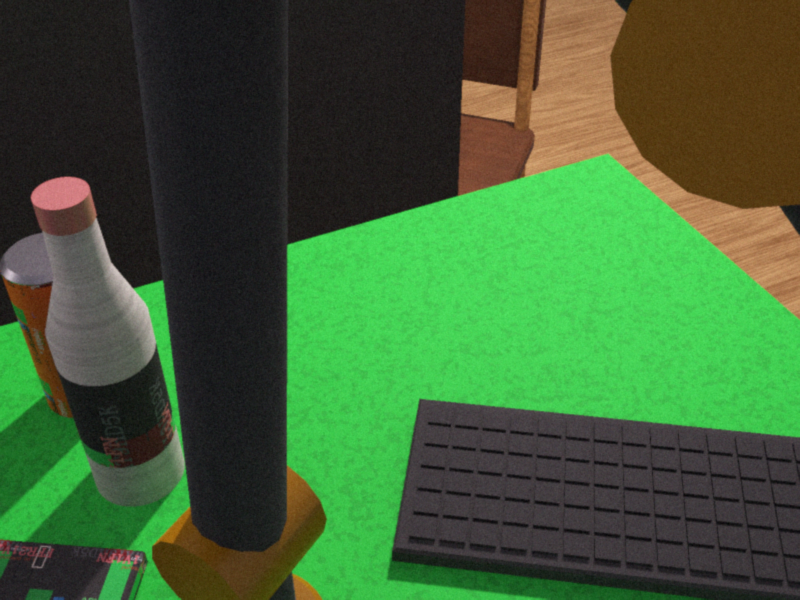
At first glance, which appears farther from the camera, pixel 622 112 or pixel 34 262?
pixel 34 262

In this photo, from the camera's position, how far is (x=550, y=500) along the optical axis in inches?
24.78

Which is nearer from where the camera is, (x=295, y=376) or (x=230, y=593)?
(x=230, y=593)

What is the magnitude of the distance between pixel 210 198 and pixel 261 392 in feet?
0.331

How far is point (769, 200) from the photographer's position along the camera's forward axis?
0.724 feet

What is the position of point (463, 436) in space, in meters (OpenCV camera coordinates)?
(0.043, 0.093, 0.670)

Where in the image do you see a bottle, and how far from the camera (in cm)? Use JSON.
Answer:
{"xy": [106, 354], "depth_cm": 56.0}

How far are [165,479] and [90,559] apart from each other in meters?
0.070

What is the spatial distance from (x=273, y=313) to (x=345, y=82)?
0.850 meters

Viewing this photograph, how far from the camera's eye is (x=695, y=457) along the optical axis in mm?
655

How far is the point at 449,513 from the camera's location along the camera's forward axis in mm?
623

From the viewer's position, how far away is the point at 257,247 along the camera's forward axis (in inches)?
13.04

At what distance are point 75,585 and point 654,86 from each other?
1.642 feet

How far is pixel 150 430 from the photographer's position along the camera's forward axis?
0.614 m

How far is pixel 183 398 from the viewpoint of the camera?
0.392 metres

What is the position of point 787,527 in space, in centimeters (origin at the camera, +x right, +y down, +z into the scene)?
(24.2, 14.2, 61.2)

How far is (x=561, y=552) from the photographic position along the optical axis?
0.604 meters

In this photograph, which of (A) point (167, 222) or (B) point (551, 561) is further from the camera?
(B) point (551, 561)
